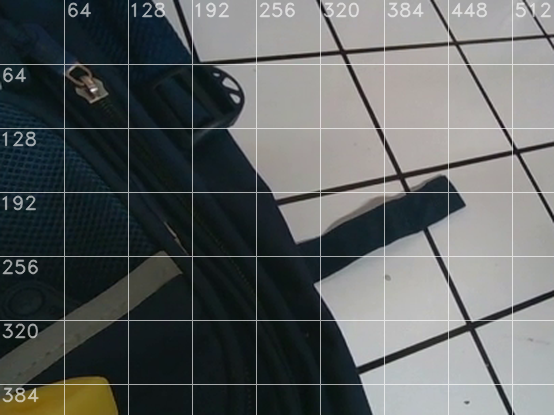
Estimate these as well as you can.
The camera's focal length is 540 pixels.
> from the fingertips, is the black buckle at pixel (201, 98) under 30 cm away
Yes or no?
Yes
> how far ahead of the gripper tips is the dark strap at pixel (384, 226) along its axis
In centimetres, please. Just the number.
20.5
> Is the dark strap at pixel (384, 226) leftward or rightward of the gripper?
right
